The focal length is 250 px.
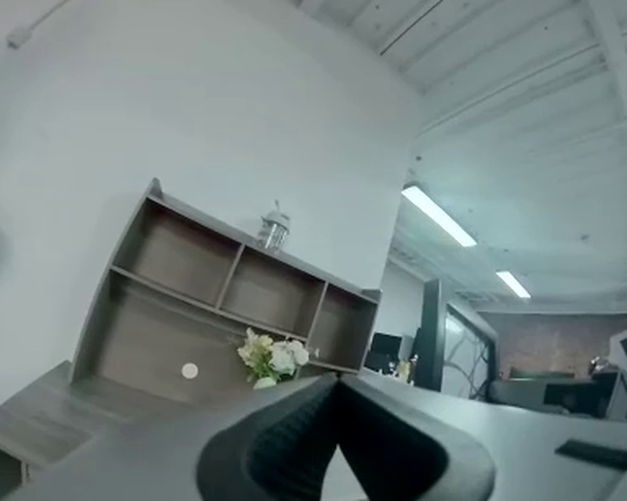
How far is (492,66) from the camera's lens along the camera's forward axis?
119.3 centimetres

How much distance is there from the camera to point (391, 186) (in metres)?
1.271

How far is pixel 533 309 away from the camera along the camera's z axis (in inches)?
149.80

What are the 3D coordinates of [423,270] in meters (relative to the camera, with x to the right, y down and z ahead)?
(2.106, 0.378, 4.434)

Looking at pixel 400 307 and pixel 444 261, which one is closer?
pixel 444 261

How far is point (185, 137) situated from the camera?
81.8 cm

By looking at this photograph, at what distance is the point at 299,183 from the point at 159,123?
592 millimetres

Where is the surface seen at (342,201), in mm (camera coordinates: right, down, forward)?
(129, -224, 1102)

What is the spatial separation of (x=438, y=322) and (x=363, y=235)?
0.989m

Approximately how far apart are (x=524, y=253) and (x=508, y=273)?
1.390 ft

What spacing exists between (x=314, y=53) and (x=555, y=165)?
7.306 feet

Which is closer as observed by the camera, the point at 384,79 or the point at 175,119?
the point at 175,119

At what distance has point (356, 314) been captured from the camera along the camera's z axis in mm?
1020

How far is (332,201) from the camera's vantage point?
107.8 cm

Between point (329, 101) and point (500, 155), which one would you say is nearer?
point (329, 101)

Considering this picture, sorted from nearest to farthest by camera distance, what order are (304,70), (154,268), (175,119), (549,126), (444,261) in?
(154,268)
(175,119)
(304,70)
(549,126)
(444,261)

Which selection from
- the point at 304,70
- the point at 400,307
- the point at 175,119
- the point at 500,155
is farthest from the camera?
the point at 400,307

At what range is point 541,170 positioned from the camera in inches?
66.59

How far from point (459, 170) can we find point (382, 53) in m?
1.366

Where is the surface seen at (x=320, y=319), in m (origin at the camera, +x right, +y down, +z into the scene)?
(0.027, 0.274, 0.962)

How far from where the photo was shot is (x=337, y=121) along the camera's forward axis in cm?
116.5

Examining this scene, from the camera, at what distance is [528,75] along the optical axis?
111.0 cm

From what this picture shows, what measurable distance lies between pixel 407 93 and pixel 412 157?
33.07 inches
